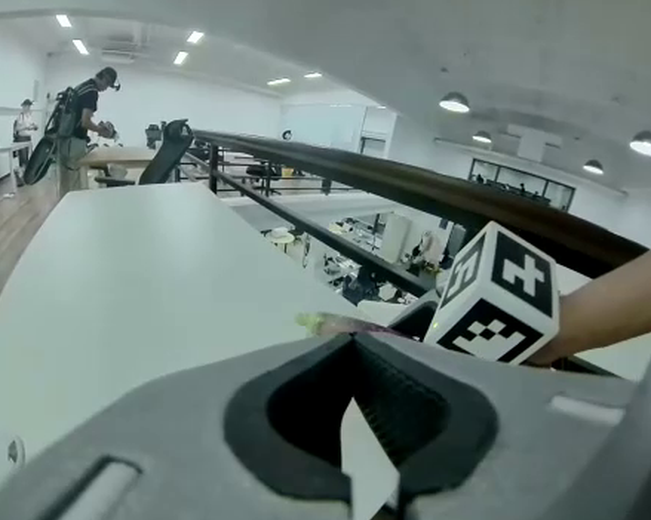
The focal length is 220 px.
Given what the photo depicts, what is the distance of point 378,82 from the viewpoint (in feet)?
11.361

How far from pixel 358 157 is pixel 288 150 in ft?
0.885

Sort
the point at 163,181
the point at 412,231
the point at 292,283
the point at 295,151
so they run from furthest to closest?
the point at 412,231 > the point at 163,181 > the point at 295,151 > the point at 292,283

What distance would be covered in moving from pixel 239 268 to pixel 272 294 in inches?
4.17

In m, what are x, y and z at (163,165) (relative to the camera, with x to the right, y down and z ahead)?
(-1.160, -0.627, 1.338)

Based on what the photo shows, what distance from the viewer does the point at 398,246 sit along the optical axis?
8797 mm

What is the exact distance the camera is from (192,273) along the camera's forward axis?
1.359 feet

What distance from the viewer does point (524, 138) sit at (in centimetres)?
389.8

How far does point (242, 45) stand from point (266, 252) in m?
3.051

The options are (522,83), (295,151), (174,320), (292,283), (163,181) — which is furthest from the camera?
(522,83)

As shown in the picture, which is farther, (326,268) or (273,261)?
(326,268)

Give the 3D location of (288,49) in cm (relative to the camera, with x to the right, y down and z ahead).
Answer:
(-59.1, -277.8, 223.3)

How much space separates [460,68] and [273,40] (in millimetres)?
3796

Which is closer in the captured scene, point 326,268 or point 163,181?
point 163,181

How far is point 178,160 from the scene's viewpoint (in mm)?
1327

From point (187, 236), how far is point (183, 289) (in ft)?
0.735

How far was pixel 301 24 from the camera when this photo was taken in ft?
6.600

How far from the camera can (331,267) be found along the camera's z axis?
17.834 feet

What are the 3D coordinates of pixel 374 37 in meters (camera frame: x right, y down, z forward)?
(0.714, -3.691, 2.591)

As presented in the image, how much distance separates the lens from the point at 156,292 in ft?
1.141

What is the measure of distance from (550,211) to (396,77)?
5.079 m

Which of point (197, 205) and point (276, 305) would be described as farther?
point (197, 205)

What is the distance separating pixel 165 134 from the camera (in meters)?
1.410
